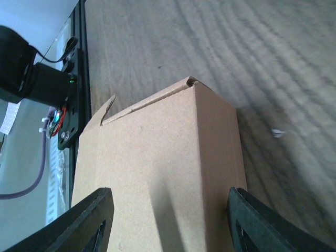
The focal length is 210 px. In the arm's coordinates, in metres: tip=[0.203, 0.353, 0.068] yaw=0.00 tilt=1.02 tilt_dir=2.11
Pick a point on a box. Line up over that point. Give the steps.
Box: at (163, 168)
Going straight down, the gripper lands at: (173, 200)
Offset right in the picture ≈ -0.007 m
Offset up in the picture ≈ 0.016 m
Picture right, in the arm's axes = (cos(yaw), sin(yaw)) = (cos(0.00), sin(0.00)) = (1.000, 0.000)
Picture up, in the arm's axes = (-sin(yaw), cos(yaw)) = (0.000, 1.000)
Move = offset right · picture right + offset up · picture up = -0.007 · (1.000, 0.000) + 0.016 · (0.000, 1.000) = (-0.007, 0.016) m
New position = tip + move = (0.203, 0.353) + (-0.007, 0.016) = (0.196, 0.369) m
Distance to move = √((-0.007)² + 0.016²) = 0.017 m
Lined up before moving (within 0.02 m)? 0.017 < 0.02, so yes
